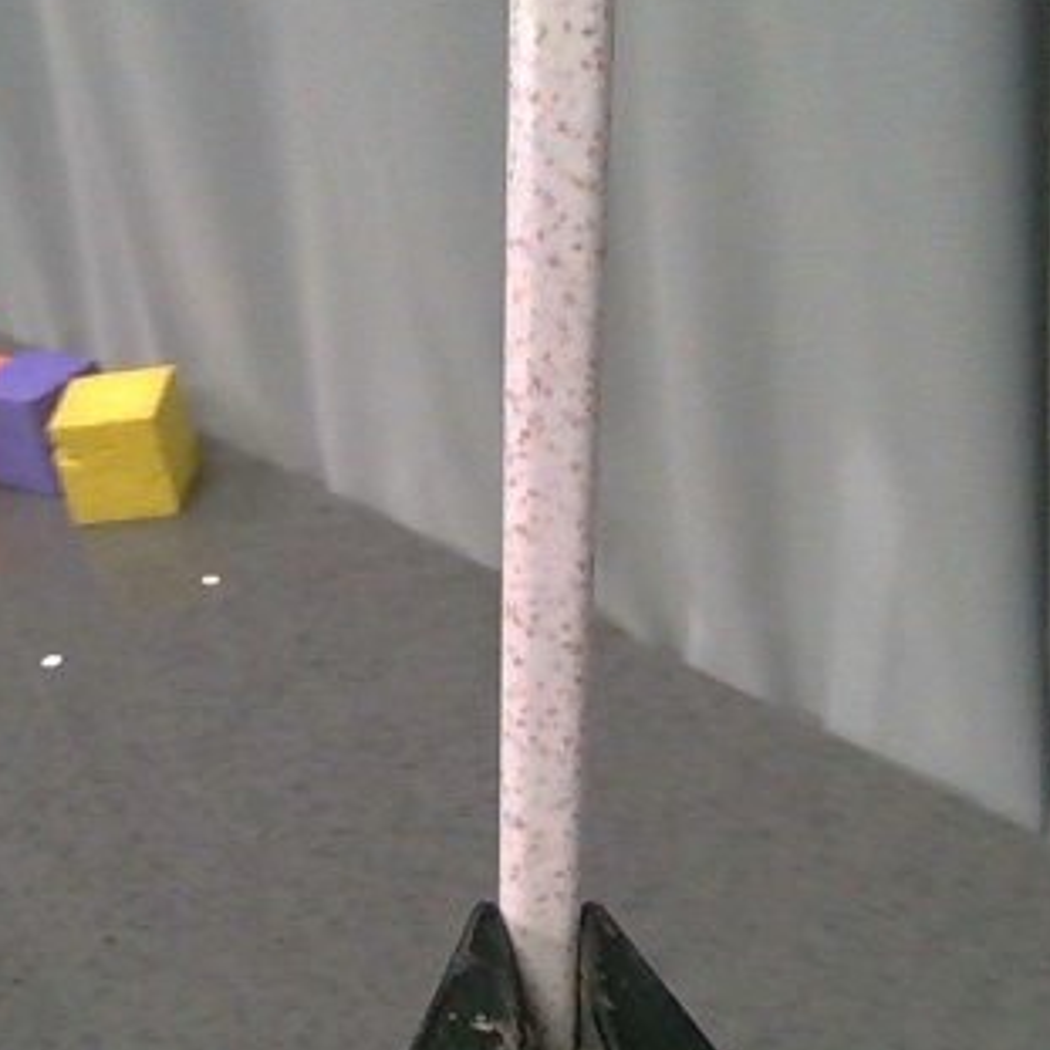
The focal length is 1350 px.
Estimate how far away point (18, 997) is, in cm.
46.9
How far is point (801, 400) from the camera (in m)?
0.45
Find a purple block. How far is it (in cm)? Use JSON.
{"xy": [11, 400], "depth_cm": 76.4}
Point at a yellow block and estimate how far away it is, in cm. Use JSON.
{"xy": [126, 440], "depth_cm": 72.4}
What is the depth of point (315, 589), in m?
0.67
